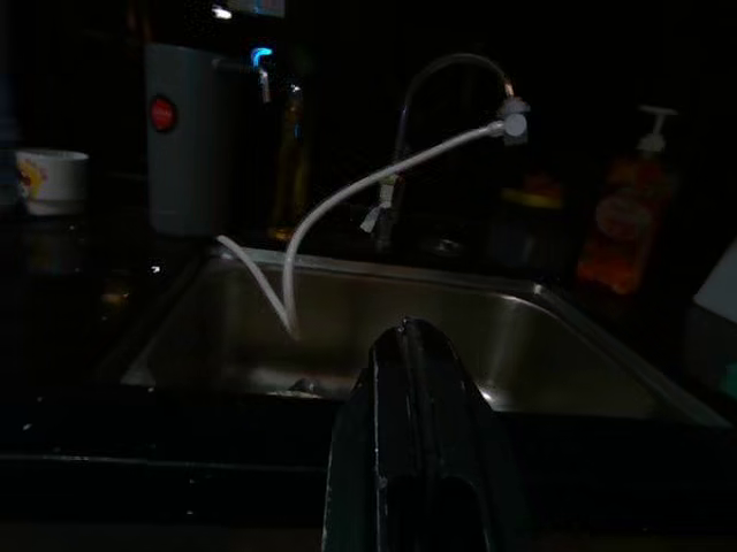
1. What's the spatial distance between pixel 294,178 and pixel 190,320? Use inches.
The distance from pixel 294,178 to pixel 190,320 is 10 in.
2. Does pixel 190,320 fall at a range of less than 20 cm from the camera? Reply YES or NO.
NO.
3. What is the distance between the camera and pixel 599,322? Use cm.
The depth of pixel 599,322 is 61 cm.
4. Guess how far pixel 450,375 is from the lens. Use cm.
The camera is separated from pixel 450,375 by 8 cm.
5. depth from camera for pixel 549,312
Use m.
Pixel 549,312 sits 0.67 m from the camera.
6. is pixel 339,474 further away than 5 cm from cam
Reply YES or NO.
YES.
